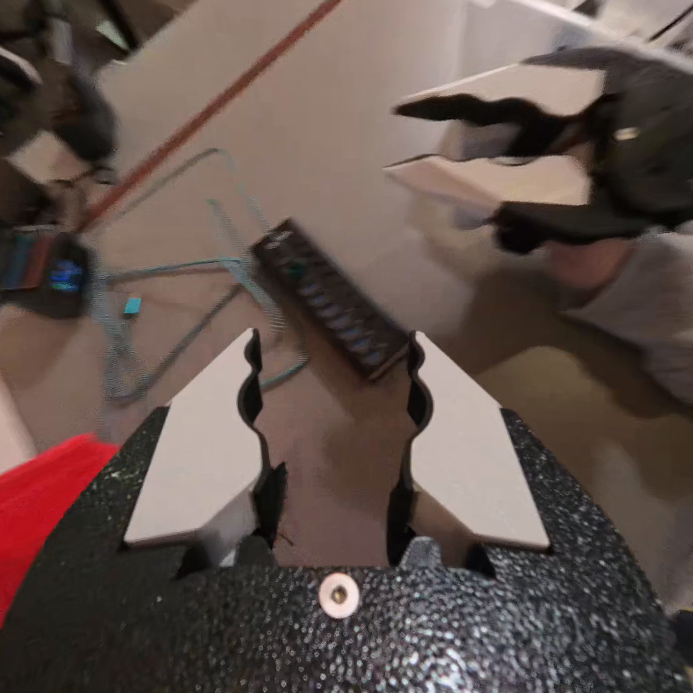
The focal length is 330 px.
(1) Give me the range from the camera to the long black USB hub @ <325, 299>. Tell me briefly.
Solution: The estimated depth of the long black USB hub @ <325, 299> from the camera is 11.0 in.
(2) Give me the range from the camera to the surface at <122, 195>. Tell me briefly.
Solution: The estimated depth of the surface at <122, 195> from the camera is 14.7 in.
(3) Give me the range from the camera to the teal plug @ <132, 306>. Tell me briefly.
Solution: The estimated depth of the teal plug @ <132, 306> from the camera is 12.6 in.
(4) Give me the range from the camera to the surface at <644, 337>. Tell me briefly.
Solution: The estimated depth of the surface at <644, 337> from the camera is 9.4 in.
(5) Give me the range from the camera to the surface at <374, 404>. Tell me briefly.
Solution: The estimated depth of the surface at <374, 404> from the camera is 10.7 in.
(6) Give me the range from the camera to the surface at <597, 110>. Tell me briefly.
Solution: The estimated depth of the surface at <597, 110> from the camera is 7.1 in.
